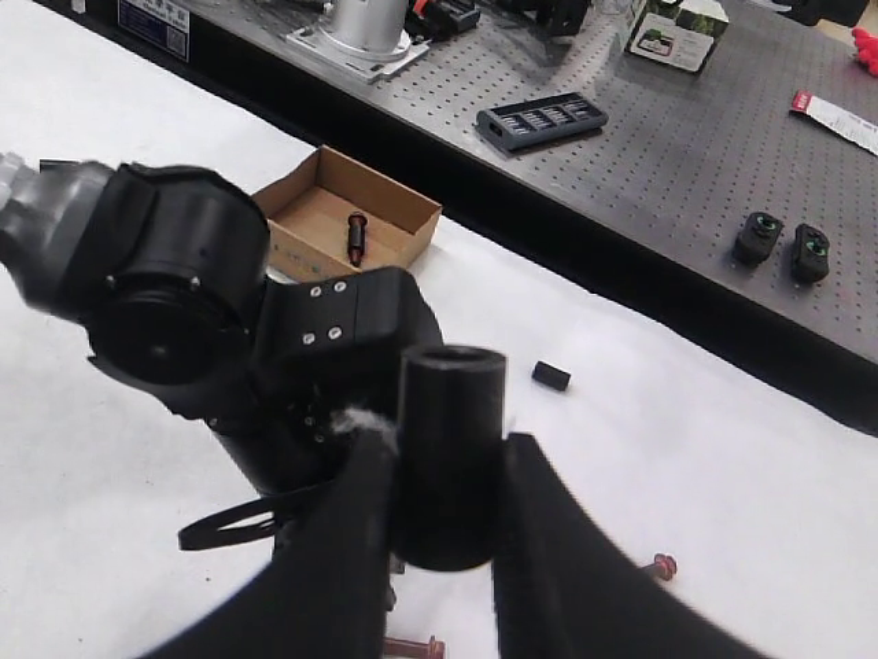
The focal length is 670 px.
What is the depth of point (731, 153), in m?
0.97
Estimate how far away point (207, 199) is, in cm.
25.5
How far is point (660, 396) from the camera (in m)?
0.67
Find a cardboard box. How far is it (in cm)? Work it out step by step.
Pixel: (309, 205)
Edges: (263, 189), (410, 263)
Apparent size = sqrt((410 - 263)^2 + (263 - 189)^2) = 165 px
True size: about 16.1 cm
Distance = focal length * true size / apparent size = 670 * 16.1 / 165 = 65.4 cm
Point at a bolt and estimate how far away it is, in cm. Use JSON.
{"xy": [663, 569], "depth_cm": 52.4}
